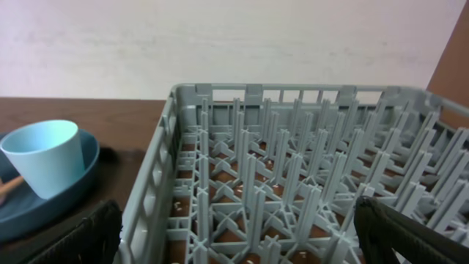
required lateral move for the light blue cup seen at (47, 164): left
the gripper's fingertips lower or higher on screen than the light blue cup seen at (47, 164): lower
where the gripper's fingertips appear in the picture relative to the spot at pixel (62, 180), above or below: below
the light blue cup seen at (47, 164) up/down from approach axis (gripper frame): down by 77 millimeters
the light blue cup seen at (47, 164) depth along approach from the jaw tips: 157 millimeters
